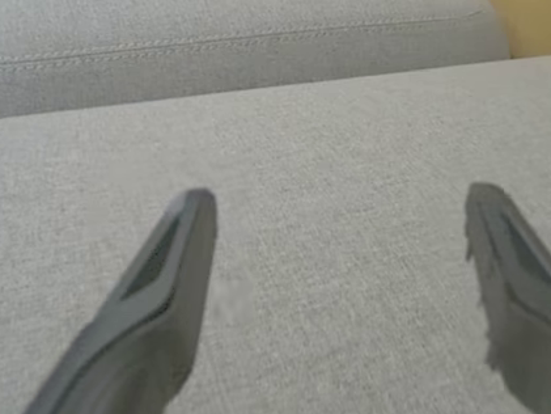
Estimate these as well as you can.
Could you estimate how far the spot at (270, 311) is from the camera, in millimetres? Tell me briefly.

The spot at (270, 311) lies at roughly 211 mm from the camera.

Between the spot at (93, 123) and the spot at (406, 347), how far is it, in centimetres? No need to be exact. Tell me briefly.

The distance of the spot at (406, 347) from the spot at (93, 123) is about 20 cm.

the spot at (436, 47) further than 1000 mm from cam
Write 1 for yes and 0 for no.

0

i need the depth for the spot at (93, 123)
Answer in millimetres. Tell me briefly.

From where the picture was taken, the spot at (93, 123) is about 323 mm away.

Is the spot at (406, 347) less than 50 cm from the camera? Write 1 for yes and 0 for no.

1

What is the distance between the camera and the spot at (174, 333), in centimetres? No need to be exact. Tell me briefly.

In this image, the depth of the spot at (174, 333) is roughly 8 cm.

